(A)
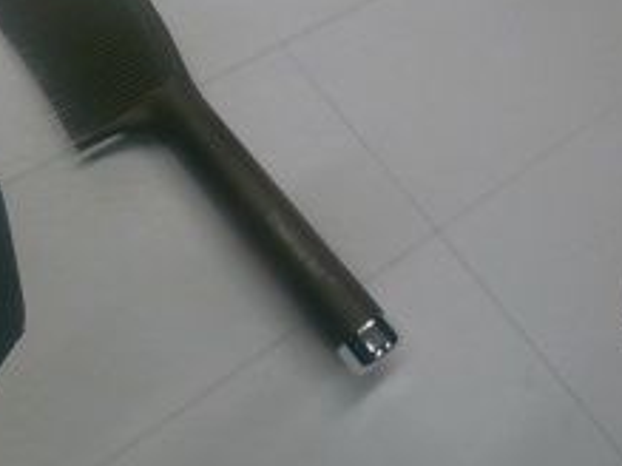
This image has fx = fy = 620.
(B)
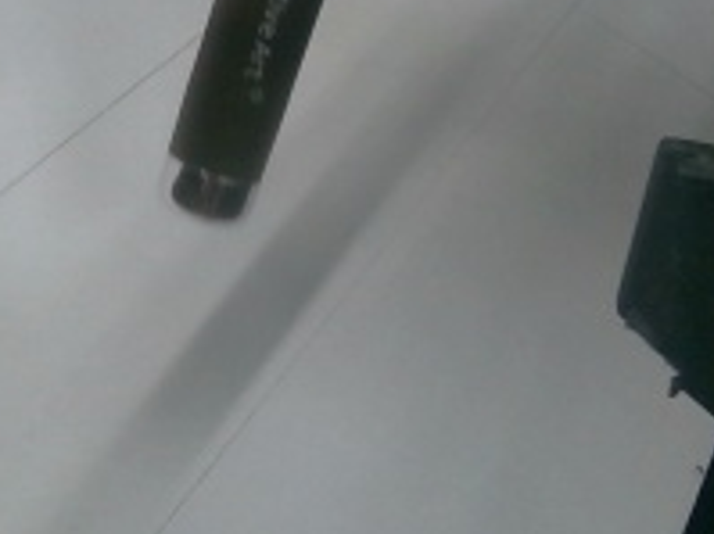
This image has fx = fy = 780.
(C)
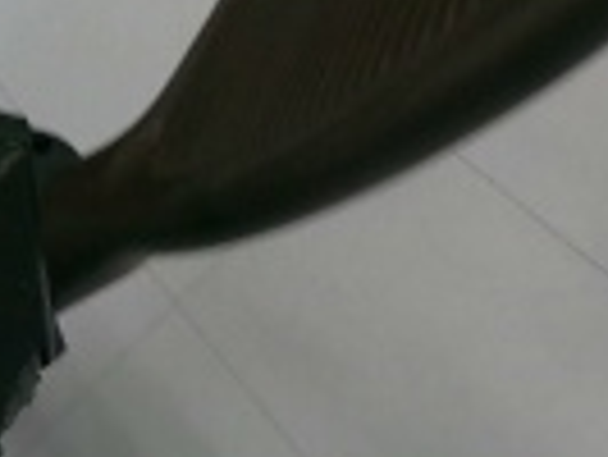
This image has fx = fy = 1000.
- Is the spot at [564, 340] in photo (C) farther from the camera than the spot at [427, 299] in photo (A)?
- yes
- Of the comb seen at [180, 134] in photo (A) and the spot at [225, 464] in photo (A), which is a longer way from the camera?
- the comb seen at [180, 134] in photo (A)
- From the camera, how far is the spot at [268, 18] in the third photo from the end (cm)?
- 24.1 cm
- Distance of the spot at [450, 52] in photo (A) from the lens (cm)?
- 24.9 cm
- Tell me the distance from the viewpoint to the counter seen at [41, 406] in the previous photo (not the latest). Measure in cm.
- 18.1 cm
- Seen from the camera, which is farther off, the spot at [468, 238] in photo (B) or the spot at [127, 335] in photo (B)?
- the spot at [468, 238] in photo (B)
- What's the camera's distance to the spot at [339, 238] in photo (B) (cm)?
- 23.7 cm
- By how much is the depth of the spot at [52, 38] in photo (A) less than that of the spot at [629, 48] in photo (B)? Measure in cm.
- 11.3 cm
